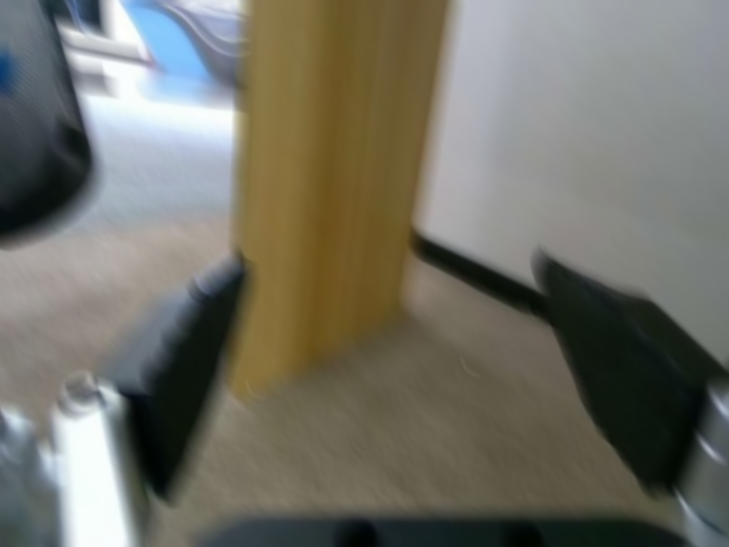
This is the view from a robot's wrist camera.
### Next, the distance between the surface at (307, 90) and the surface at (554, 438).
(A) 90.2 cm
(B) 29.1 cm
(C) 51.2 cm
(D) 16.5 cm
(C)

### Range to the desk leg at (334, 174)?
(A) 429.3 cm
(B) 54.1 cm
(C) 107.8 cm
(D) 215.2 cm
(B)

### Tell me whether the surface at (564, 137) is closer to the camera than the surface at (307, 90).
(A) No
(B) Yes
(A)

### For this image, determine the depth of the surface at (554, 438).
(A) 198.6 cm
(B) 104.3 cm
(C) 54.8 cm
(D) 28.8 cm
(C)

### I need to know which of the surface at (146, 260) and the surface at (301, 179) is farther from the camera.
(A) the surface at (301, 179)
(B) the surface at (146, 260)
(B)

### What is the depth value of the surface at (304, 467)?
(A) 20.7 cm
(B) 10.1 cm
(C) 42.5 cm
(C)

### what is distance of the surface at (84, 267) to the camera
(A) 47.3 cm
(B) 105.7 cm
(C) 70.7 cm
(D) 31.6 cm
(C)

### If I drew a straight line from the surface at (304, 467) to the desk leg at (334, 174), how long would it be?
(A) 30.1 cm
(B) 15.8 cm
(A)

